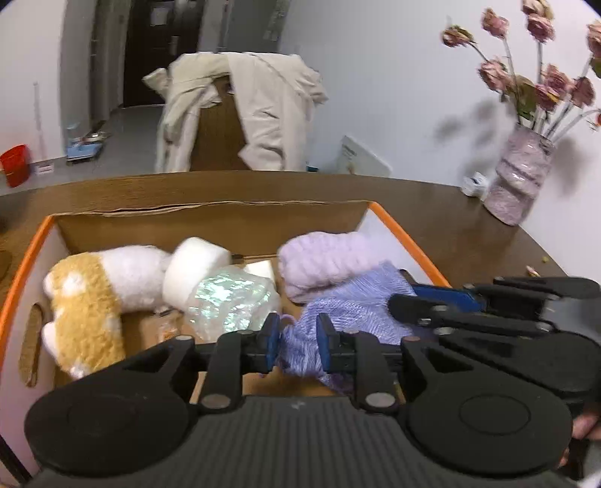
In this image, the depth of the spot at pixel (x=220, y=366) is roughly 7.6cm.
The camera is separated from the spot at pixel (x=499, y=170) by 52.8cm.
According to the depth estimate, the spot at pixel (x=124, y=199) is 33.1cm from the camera.
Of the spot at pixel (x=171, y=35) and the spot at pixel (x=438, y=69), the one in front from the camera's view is the spot at pixel (x=438, y=69).
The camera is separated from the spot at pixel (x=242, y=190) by 40.2cm.
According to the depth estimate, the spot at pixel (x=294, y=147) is 90.4cm from the camera.
